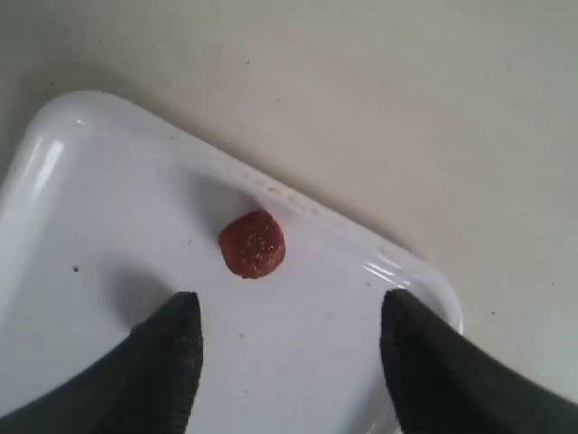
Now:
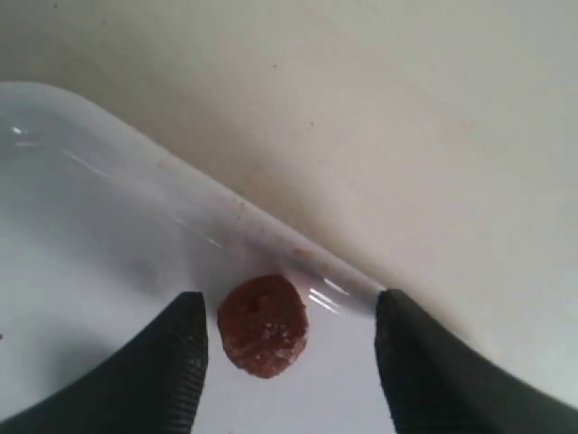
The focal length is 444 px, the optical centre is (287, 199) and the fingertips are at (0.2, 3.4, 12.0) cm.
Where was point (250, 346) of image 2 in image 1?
[243, 259]
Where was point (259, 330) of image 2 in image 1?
[250, 248]
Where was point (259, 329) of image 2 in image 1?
[250, 247]
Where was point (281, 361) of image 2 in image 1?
[266, 266]
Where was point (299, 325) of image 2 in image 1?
[278, 241]
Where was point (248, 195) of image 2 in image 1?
[234, 153]
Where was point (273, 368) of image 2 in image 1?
[260, 271]
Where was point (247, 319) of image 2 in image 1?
[240, 241]
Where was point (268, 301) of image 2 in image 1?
[255, 228]
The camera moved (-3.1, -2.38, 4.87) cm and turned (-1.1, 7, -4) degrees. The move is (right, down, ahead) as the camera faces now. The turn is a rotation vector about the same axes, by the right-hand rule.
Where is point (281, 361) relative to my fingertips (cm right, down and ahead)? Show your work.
Same point in image 1: (266, 266)
Lens distortion: small
Corrected for the turn = (266, 266) rotated by (1.1, -7, 4) degrees = (207, 255)
Shift in y = 255 - 361 = -106 px
Pixels from centre = 255 - 199 = 56 px
Depth = (focal length * move down - pixels from centre * move ahead) / shift = (444 * (-2.38) - 56 * 4.87) / (-106) = (-1056.72 - 272.72) / (-106) = -1329.44 / (-106) = 12.5 cm
Right of the camera = (x - centre x) * depth / focal length = (281 - 287) * 12.5 / 444 = -0.2 cm
Down from the camera = (y - centre y) * depth / focal length = (361 - 199) * 12.5 / 444 = 4.6 cm
Offset = (right, down, depth) - fingertips = (-0.2, 4.6, 12.5) - (0.2, 3.4, 12.0) = (-0.4, 1.2, 0.5) cm
Would the fingertips close on that exact spot? maybe
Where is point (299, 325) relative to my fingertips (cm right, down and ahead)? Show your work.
Same point in image 1: (278, 241)
Lens distortion: small
Corrected for the turn = (278, 241) rotated by (1.1, -7, 4) degrees = (221, 230)
Shift in y = 230 - 325 = -95 px
Pixels from centre = 230 - 199 = 31 px
Depth = (focal length * move down - pixels from centre * move ahead) / shift = (444 * (-2.38) - 31 * 4.87) / (-95) = (-1056.72 - 150.97) / (-95) = -1207.69 / (-95) = 12.7 cm
Right of the camera = (x - centre x) * depth / focal length = (299 - 287) * 12.7 / 444 = 0.3 cm
Down from the camera = (y - centre y) * depth / focal length = (325 - 199) * 12.7 / 444 = 3.6 cm
Offset = (right, down, depth) - fingertips = (0.3, 3.6, 12.7) - (0.2, 3.4, 12.0) = (0.1, 0.2, 0.7) cm
Would the fingertips close on that exact spot? maybe
